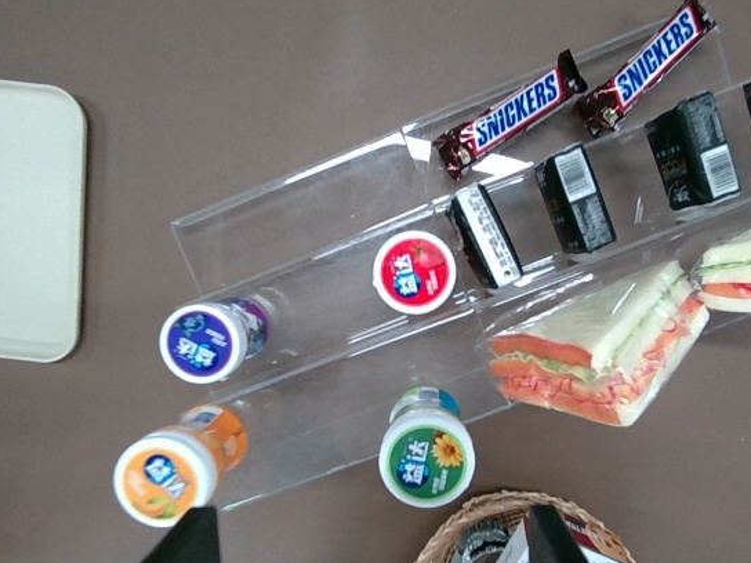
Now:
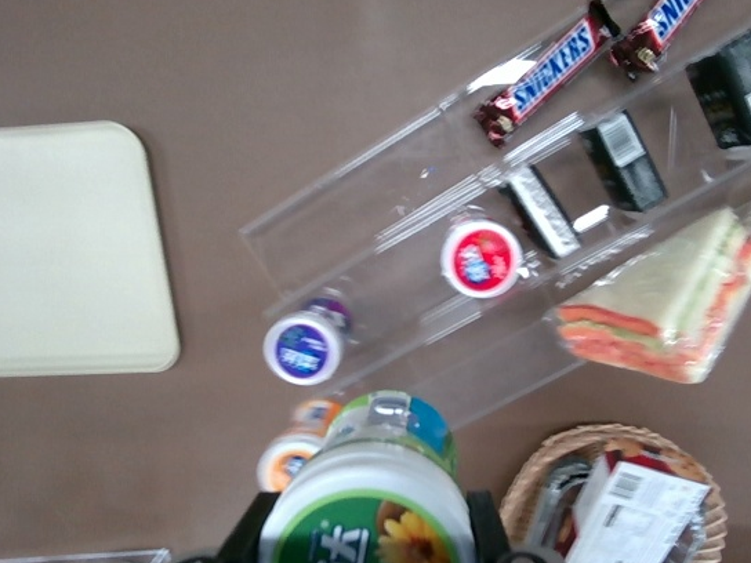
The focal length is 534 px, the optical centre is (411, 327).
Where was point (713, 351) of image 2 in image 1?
[648, 392]
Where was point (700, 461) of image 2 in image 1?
[626, 543]
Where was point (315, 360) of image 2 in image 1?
[211, 355]
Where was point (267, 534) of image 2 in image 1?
moved
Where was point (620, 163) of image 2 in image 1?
[572, 198]
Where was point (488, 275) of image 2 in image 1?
[418, 289]
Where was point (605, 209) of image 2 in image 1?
[553, 255]
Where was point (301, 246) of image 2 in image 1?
[235, 250]
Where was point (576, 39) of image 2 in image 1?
[543, 85]
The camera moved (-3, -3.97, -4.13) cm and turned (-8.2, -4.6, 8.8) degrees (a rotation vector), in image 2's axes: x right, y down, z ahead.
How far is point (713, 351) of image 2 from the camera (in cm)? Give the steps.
Match in image 1: (648, 392)
Lens distortion: small
Corrected for the turn = (648, 392) rotated by (8.2, 4.6, -8.8) degrees = (702, 275)
Disparity in y = 275 - 351 = -76 px
Pixels from centre = 275 - 327 = -52 px
Depth = (focal length * move down - pixels from centre * move ahead) / disparity = (534 * (-3.97) - (-52) * (-4.13)) / (-76) = (-2119.98 - 214.76) / (-76) = -2334.74 / (-76) = 30.7 cm
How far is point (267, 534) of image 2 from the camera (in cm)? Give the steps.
Match in image 1: it moved, so can't triangulate
Depth: about 12.4 cm
